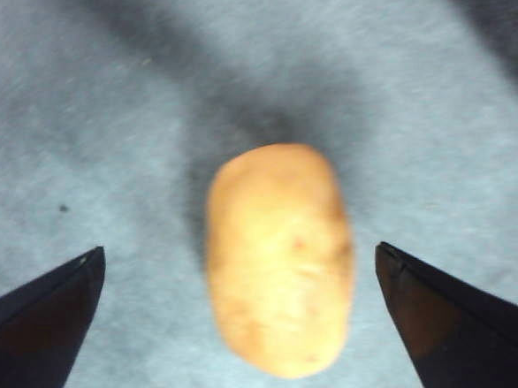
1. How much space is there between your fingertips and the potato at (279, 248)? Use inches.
about 0.5 inches
